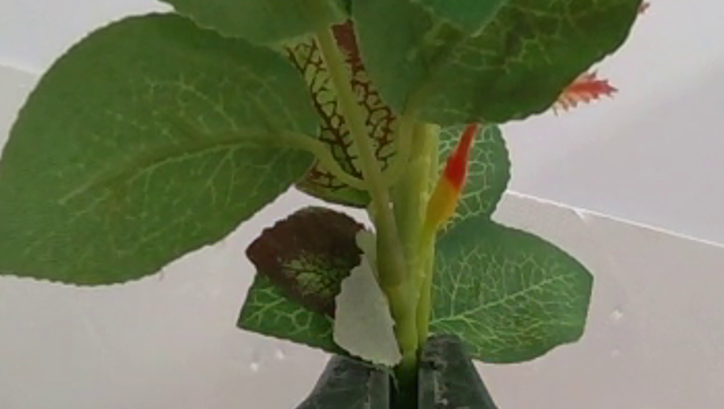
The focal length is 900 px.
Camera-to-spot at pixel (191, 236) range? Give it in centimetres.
10.5
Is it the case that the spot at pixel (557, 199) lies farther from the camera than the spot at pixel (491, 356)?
yes
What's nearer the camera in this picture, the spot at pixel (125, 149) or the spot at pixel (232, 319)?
spot at pixel (125, 149)
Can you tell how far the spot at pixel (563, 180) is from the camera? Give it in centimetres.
47.7
